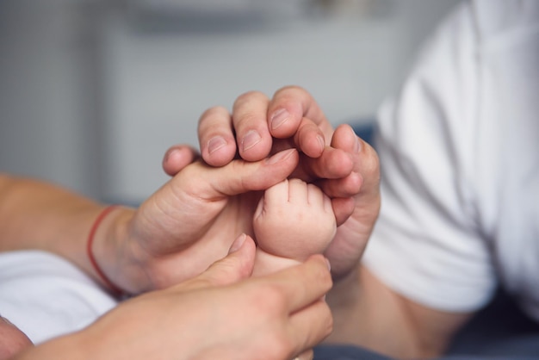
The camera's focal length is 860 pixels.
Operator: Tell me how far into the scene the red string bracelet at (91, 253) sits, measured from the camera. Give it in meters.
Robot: From where the picture was taken, the red string bracelet at (91, 253) is about 0.541 m away.
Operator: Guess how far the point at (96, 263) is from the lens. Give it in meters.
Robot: The camera sees the point at (96, 263) at a depth of 0.541 m.
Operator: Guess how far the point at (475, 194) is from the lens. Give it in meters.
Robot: From the lens, the point at (475, 194) is about 0.574 m away.
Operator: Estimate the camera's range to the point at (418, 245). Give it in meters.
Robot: The image puts the point at (418, 245) at a depth of 0.601 m.
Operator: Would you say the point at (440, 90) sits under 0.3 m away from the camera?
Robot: No
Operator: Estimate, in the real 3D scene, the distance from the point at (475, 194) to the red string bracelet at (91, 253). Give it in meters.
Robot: The estimated distance from the red string bracelet at (91, 253) to the point at (475, 194) is 0.255 m.
